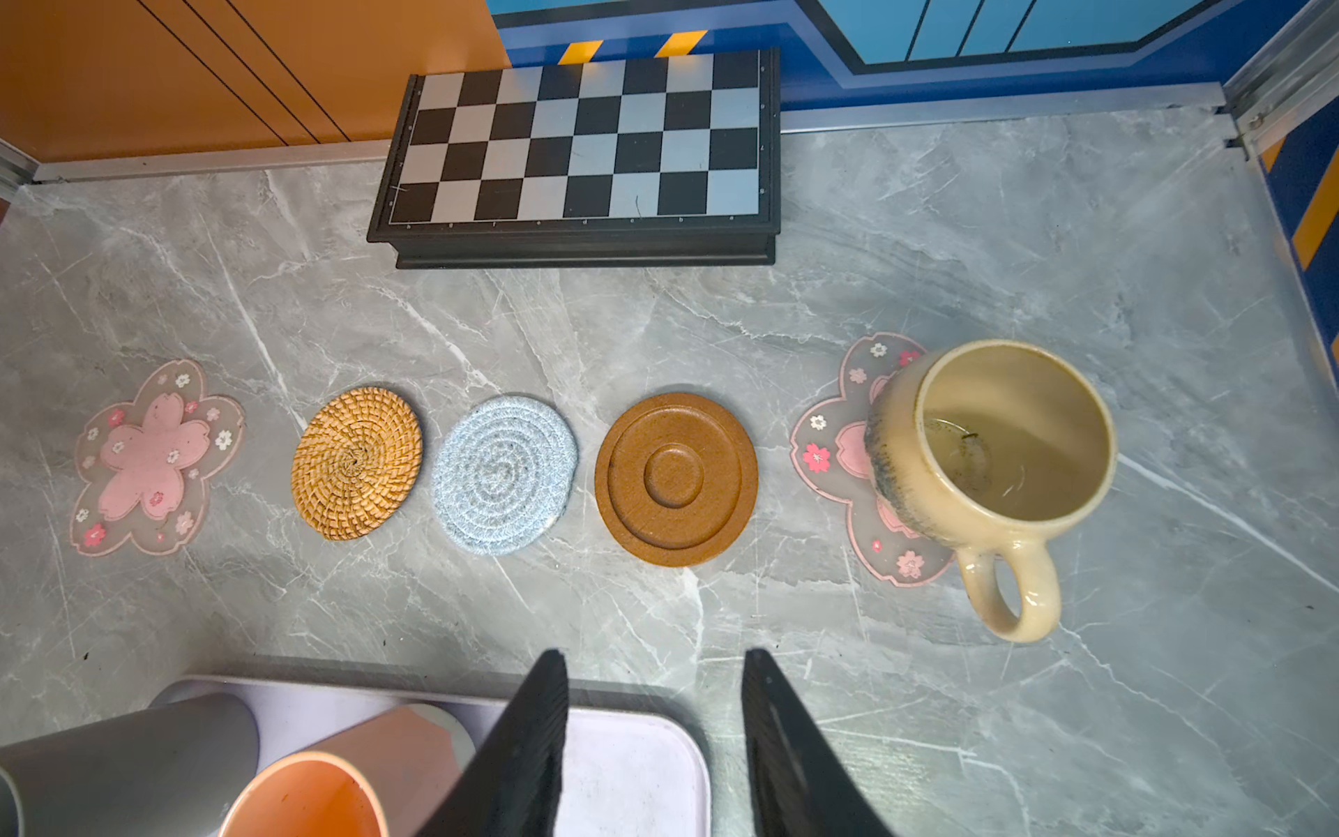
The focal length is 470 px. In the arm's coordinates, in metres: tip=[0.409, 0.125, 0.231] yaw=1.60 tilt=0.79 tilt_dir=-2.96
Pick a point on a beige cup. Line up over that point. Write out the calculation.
Beige cup: at (987, 431)
Spot straight below the gripper: (700, 600)
Error right in the image ≈ 0.179 m
Error up in the image ≈ 0.091 m
Image right, in the arm's axes = (cos(yaw), sin(yaw)) = (cos(1.60), sin(1.60)) = (-0.029, 1.000)
Image up, in the arm's axes = (-sin(yaw), cos(yaw)) = (-1.000, -0.029)
Move = error right · image right + error up · image up = 0.179 · (-0.029, 1.000) + 0.091 · (-1.000, -0.029) = (-0.096, 0.176) m
Target = tip + move = (0.409, 0.125) + (-0.096, 0.176) = (0.313, 0.301) m
Length of the move = √((-0.096)² + 0.176²) = 0.200 m
Already lined up (within 0.02 m)? 0.200 ≥ 0.02, so no
